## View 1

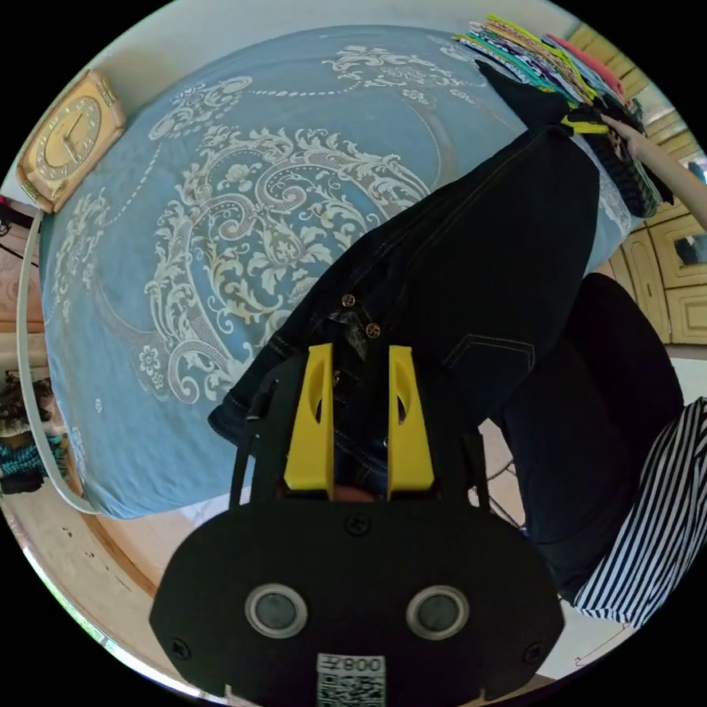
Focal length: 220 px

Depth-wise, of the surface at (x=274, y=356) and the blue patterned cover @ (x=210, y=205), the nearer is the surface at (x=274, y=356).
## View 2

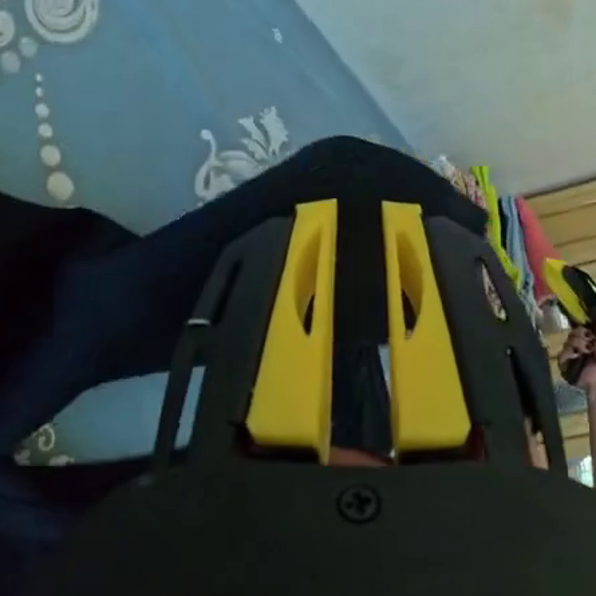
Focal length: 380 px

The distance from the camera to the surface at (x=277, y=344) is 82 millimeters.
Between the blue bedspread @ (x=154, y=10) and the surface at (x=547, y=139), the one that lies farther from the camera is the surface at (x=547, y=139).
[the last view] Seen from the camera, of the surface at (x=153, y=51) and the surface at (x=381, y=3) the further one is the surface at (x=381, y=3).
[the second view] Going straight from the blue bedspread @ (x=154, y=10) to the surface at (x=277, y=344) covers 335 millimeters.
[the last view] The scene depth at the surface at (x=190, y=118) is 297 millimeters.
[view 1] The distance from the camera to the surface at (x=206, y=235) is 191 millimeters.
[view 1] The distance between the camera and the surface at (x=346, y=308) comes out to 181 millimeters.
